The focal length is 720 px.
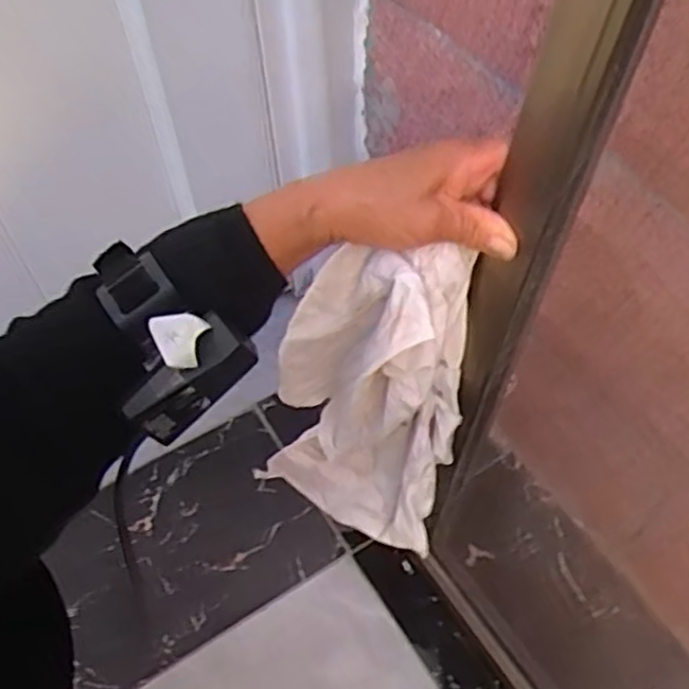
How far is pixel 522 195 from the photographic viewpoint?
1.211 feet

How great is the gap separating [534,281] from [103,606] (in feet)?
1.76

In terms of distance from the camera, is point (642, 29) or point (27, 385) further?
point (27, 385)

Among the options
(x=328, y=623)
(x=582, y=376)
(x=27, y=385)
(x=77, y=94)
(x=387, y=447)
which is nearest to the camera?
(x=27, y=385)

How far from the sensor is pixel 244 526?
736mm

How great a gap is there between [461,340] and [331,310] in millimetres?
85

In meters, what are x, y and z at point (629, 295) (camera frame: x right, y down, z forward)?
(0.196, -0.034, 0.499)

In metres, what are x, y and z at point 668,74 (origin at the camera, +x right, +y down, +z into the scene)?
(0.174, -0.145, 0.390)

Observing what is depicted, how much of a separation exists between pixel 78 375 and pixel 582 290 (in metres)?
0.36

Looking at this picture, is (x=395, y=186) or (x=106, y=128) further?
(x=106, y=128)

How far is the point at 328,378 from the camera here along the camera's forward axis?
0.53 meters

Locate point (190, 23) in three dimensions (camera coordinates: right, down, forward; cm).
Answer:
(-13.0, -27.1, 61.1)

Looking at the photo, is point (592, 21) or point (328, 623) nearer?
point (592, 21)

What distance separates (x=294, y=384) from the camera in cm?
53.5

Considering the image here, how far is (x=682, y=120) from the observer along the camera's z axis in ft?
1.29

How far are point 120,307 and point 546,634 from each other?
0.50m

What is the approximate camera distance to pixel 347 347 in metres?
0.49

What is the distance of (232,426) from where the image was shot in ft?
2.67

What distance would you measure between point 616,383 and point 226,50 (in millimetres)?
459

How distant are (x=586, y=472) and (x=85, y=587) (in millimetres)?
496

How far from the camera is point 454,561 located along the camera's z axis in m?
0.69

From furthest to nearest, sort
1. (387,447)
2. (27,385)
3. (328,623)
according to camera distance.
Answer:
(328,623) > (387,447) > (27,385)

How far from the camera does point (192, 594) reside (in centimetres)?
70.1
